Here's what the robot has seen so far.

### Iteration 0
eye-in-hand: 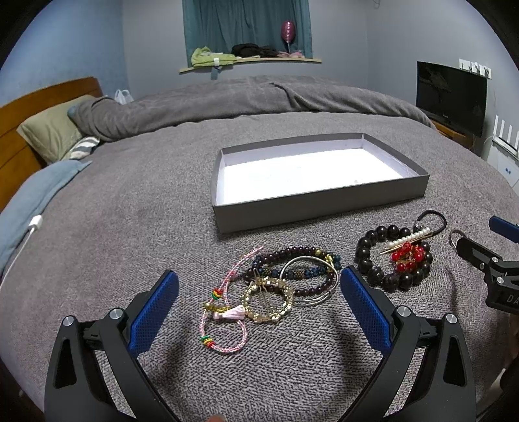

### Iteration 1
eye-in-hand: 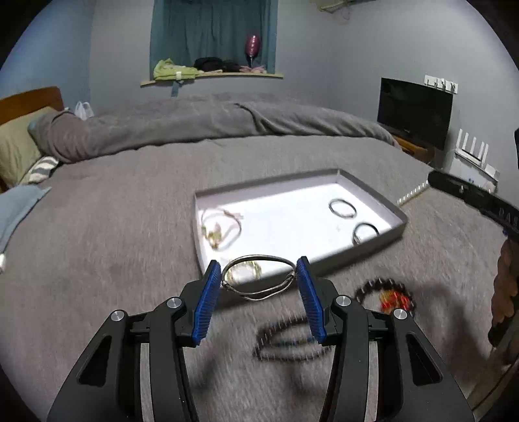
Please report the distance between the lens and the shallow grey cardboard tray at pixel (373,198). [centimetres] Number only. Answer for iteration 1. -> 31.5
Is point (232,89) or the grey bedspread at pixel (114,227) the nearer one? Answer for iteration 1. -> grey bedspread at pixel (114,227)
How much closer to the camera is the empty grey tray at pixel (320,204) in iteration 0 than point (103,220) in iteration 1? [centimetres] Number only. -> 9.1
